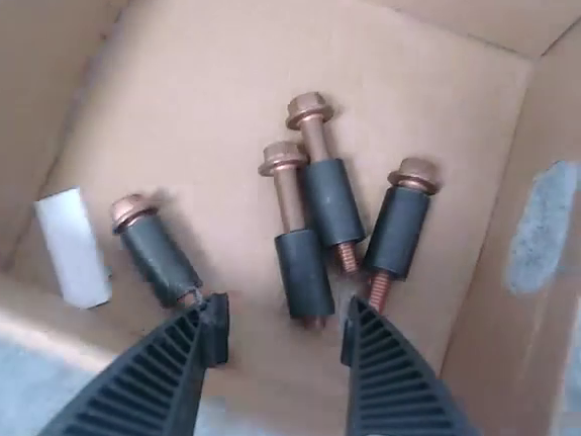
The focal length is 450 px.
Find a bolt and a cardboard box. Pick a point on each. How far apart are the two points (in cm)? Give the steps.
Bolt: at (283, 157), depth ≈ 18.6 cm
Cardboard box: at (164, 101), depth ≈ 20.3 cm
Difference across the image ≈ 5.9 cm
Depth difference = 20.3 - 18.6 = 1.7 cm
Distance = sqrt(difference across the image^2 + depth difference^2) = sqrt(5.9^2 + 1.7^2) = 6.1 cm
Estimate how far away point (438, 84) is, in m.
0.209
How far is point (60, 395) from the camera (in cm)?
18.2
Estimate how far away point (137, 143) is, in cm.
19.9
